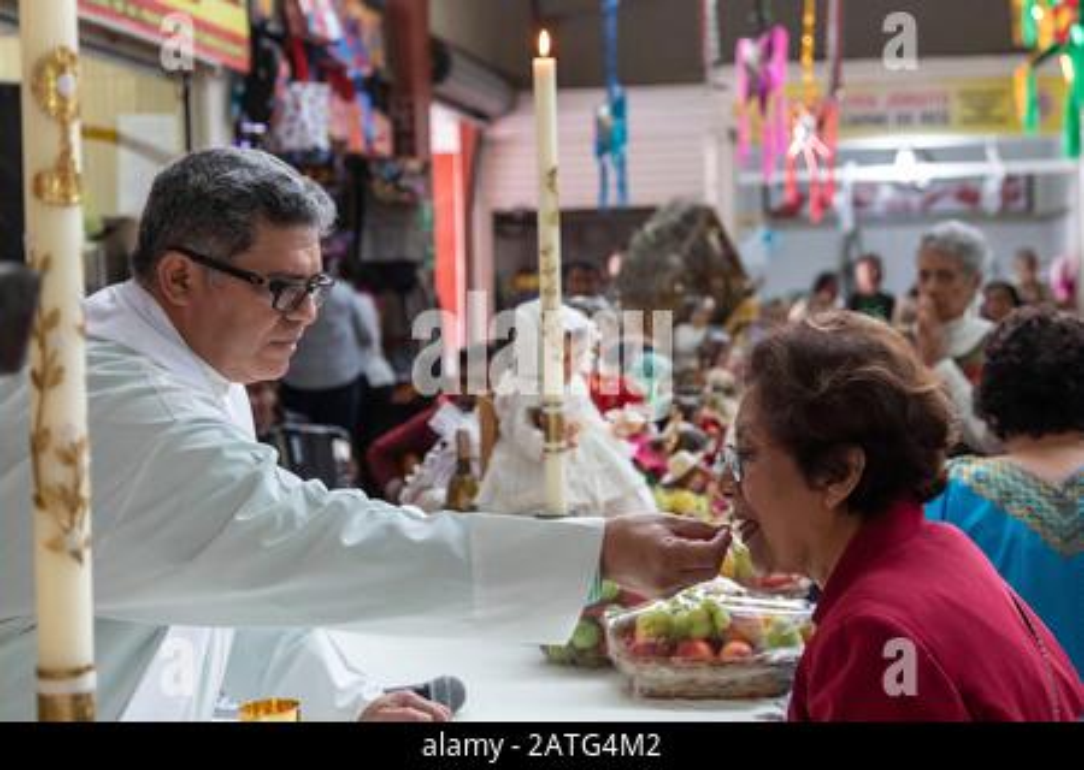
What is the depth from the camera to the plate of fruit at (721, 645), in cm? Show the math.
Edge pixels: (604, 630), (807, 630)
True size parallel to the image plane ≈ 28.6 cm
Size in the image = 807 - 604 = 203 px
Focal length ≈ 1610 px
Distance from the camera = focal length × true size / size in the image = 1610 × 28.6 / 203 = 226.8 cm
